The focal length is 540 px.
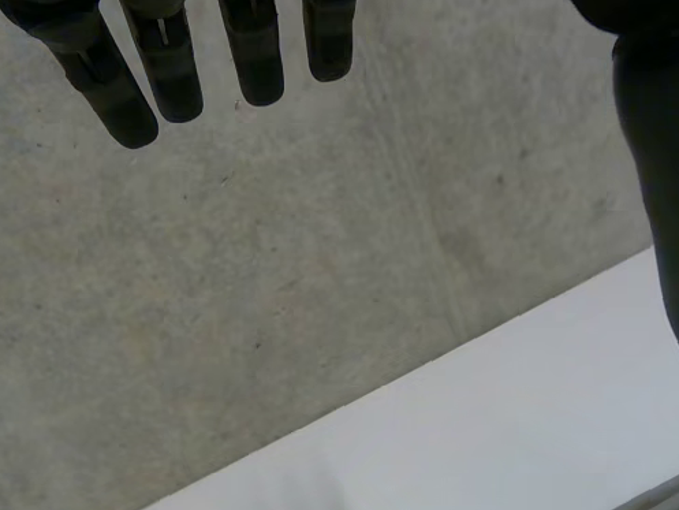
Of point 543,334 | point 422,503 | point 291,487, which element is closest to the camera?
point 422,503

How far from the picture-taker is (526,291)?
2.006 ft

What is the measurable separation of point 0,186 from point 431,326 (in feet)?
1.41

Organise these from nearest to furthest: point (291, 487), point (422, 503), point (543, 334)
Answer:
point (422, 503) < point (291, 487) < point (543, 334)

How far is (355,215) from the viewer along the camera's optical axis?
1.795 ft

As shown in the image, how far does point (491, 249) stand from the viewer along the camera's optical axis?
1.947ft

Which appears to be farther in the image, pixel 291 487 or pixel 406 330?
pixel 406 330

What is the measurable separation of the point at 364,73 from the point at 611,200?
33.2 cm

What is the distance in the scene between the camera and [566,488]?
329 mm

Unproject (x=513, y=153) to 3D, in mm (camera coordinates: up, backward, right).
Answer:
(110, -587, 189)

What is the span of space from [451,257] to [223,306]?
246 millimetres

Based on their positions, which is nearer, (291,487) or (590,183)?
(291,487)

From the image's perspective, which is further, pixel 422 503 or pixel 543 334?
pixel 543 334

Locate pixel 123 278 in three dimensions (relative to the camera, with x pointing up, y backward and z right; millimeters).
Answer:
(-22, -494, -198)

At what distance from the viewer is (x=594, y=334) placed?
0.50 metres

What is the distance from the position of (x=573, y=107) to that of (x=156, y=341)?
0.51m

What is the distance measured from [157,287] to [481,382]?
1.036 ft

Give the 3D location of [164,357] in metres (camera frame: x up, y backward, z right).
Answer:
(-0.099, -0.511, -0.168)

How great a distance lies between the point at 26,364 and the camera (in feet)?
1.57

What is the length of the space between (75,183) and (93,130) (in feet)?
0.16

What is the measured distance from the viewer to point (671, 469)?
31.1 cm

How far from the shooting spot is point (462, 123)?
567mm

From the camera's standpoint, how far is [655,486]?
30.4cm
